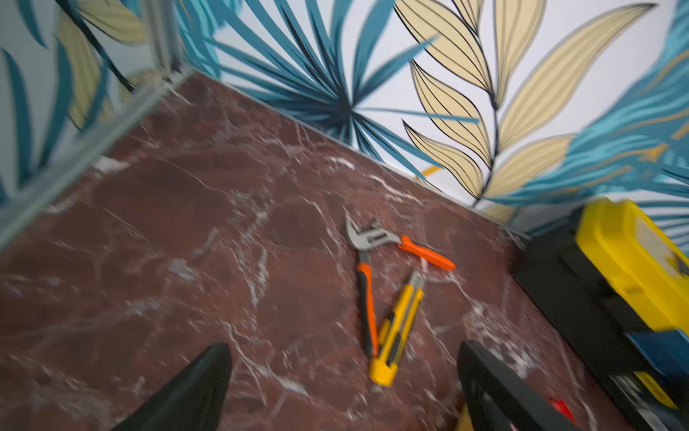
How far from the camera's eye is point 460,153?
0.47 m

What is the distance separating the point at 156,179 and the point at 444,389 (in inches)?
17.86

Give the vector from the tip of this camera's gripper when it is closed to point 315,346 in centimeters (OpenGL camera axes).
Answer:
(-3.3, -9.6, -19.1)

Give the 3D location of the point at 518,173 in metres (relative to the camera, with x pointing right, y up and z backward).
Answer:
(0.350, 0.077, -0.483)

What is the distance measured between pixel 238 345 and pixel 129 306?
11.1cm

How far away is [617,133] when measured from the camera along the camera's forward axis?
1.291 ft

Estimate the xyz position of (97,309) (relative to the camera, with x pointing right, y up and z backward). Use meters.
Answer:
(-0.233, -0.084, -0.228)

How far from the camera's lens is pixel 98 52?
31.4cm

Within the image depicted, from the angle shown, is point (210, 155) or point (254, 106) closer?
point (210, 155)

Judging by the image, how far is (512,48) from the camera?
33.3 centimetres

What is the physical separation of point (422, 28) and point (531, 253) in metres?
0.44

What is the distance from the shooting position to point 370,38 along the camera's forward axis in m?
0.35

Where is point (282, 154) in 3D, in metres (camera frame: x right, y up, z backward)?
(-0.100, 0.092, -0.399)

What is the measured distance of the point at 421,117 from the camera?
429 millimetres

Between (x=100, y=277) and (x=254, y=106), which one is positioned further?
(x=254, y=106)

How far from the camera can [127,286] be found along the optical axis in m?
0.24

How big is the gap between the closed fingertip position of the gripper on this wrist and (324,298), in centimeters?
22.9

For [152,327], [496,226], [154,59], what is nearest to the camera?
[152,327]

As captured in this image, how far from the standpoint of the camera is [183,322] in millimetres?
249

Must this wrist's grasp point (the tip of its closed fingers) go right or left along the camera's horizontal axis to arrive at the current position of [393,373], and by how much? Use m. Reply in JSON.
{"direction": "right", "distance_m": 0.061}

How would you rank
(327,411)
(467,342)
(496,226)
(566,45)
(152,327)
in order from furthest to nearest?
(496,226), (566,45), (327,411), (152,327), (467,342)

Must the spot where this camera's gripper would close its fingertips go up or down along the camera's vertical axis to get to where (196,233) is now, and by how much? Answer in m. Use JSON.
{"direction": "up", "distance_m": 0.029}

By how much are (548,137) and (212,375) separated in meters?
0.55

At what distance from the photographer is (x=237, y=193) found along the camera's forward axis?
33.6 centimetres

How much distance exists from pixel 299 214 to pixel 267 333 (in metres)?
0.15

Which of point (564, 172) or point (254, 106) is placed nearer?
point (254, 106)

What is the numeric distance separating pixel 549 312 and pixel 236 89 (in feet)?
2.29
